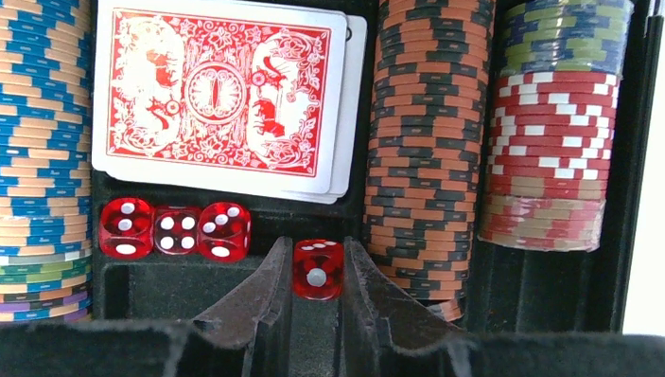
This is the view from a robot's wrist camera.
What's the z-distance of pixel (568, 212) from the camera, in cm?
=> 13.4
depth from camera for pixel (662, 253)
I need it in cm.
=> 18.3
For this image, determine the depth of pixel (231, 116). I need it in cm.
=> 14.7
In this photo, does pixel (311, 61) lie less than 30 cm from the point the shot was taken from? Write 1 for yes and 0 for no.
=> 1
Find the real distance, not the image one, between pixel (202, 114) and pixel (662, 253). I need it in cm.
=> 20.5
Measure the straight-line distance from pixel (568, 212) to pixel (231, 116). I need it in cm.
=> 11.9
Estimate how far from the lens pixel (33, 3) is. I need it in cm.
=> 13.0
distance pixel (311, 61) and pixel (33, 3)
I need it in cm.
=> 9.2
